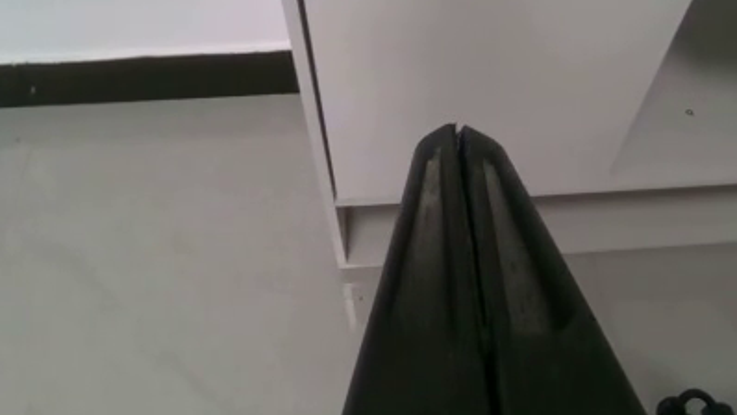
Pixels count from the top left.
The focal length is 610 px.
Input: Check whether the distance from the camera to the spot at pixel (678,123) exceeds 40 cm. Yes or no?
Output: yes
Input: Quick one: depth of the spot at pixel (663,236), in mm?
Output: 583 mm
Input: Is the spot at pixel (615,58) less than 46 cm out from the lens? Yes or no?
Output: yes
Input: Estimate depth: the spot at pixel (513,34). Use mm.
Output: 334 mm
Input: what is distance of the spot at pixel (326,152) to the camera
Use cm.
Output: 42 cm
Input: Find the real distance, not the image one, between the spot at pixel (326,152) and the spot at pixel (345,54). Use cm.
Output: 9 cm
